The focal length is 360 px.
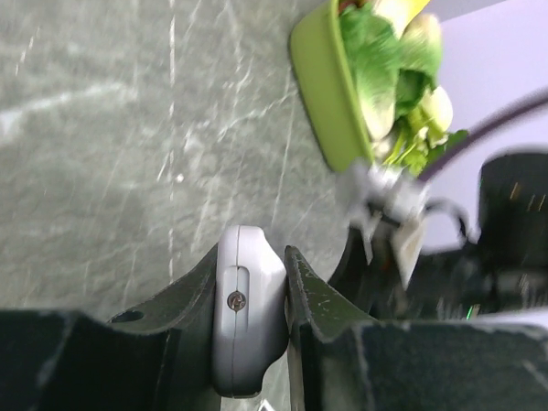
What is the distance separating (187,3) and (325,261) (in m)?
0.358

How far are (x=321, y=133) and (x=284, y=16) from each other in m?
0.167

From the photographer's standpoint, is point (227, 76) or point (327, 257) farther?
point (327, 257)

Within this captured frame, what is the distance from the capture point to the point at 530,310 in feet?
0.817

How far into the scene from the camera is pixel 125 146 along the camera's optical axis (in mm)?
248

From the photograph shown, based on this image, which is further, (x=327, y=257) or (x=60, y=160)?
(x=327, y=257)

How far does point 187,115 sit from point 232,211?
0.319ft

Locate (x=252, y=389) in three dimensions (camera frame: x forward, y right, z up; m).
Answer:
(0.097, -0.006, -0.050)

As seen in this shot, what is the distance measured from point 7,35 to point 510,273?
34.1 centimetres

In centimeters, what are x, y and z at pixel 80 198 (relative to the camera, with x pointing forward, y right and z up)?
(21.6, -11.7, 0.4)

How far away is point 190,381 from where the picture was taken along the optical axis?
2.86 inches

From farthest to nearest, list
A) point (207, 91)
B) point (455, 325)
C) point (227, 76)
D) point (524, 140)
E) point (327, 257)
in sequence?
point (524, 140)
point (327, 257)
point (227, 76)
point (207, 91)
point (455, 325)

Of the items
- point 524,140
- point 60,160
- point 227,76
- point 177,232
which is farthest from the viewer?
point 524,140

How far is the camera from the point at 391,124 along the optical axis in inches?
19.64

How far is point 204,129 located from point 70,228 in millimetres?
150

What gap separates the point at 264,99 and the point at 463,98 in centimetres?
54.9

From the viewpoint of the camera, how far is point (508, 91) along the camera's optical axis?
2.354ft

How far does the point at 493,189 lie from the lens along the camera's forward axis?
0.215 m

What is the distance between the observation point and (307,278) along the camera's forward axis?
0.342ft

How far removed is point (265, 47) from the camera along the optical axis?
0.438 metres

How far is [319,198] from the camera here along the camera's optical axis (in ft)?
1.709

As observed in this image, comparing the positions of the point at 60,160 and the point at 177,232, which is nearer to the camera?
the point at 60,160

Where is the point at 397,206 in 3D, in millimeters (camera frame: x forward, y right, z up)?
(219, 76, -1)
